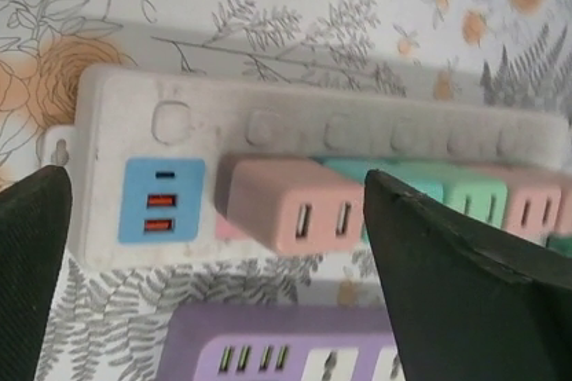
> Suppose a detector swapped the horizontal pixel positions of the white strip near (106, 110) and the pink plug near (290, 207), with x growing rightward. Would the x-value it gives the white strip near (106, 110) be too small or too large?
Too large
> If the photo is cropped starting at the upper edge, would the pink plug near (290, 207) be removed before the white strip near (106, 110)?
No
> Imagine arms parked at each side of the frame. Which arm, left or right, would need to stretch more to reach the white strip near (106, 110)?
Right
